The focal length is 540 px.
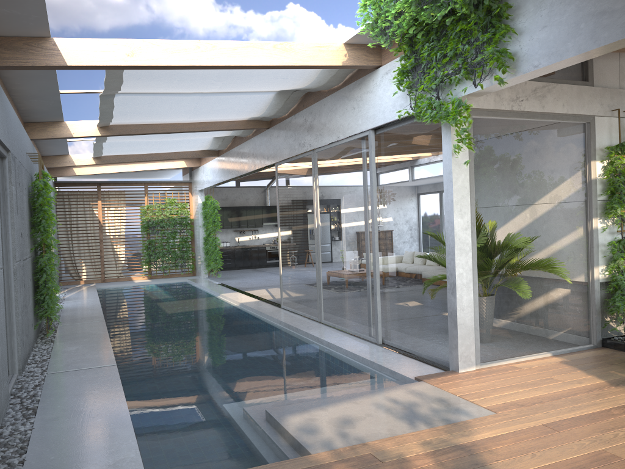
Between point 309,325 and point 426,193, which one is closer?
point 426,193

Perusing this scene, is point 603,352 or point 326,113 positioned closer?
point 603,352

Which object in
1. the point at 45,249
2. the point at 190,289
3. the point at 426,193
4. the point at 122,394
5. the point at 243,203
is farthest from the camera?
the point at 243,203

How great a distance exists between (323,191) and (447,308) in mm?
3286

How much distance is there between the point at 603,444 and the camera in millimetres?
3606

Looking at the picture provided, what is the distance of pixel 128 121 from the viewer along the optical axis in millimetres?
9144

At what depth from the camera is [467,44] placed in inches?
195

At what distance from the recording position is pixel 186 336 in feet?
27.0

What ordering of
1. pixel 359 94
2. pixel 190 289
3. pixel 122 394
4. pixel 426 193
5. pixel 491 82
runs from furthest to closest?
pixel 190 289
pixel 359 94
pixel 426 193
pixel 122 394
pixel 491 82

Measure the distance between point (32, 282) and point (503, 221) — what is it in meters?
6.44

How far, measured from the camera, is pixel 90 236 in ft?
54.5

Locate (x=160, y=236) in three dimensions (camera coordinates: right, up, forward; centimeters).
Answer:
(-482, -5, 1720)

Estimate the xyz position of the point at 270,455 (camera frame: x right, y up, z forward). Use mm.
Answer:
(-302, -1572, 3857)

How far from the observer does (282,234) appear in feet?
32.9

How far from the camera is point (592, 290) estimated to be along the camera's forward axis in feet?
20.4

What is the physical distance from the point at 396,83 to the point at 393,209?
1508 mm

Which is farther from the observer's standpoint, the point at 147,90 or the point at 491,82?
the point at 147,90

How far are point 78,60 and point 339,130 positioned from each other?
141 inches

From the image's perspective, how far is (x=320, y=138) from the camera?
8222mm

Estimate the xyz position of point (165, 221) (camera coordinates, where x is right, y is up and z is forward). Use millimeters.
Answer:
(-4687, 417, 17212)

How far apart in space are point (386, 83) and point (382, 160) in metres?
0.94

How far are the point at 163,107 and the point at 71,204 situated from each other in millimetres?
9629

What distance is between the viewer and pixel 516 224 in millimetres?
5769
